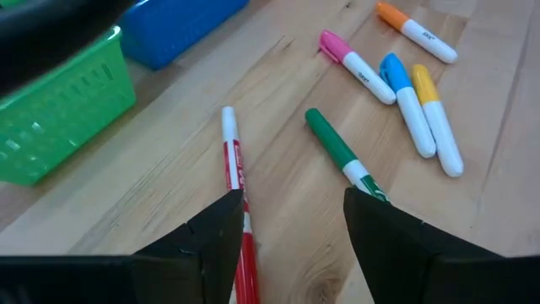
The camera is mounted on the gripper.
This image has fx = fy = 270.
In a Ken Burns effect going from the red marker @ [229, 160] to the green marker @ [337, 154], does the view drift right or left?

right

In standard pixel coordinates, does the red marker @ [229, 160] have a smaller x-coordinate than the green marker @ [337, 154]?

yes

